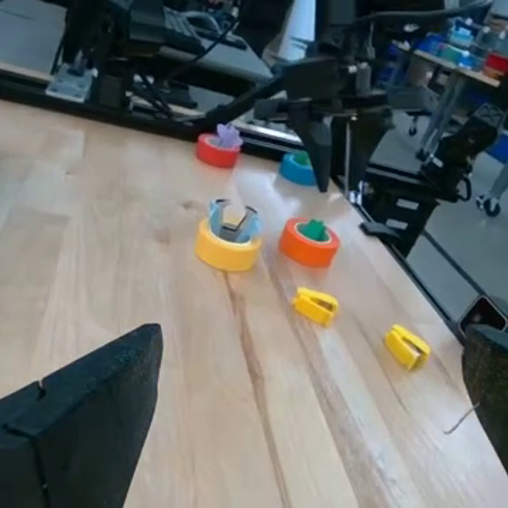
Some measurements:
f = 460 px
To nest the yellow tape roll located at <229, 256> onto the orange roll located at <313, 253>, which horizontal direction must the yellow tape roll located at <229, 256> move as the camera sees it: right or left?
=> Right.
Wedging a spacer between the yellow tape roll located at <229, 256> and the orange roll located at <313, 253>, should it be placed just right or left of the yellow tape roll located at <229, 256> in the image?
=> Right.
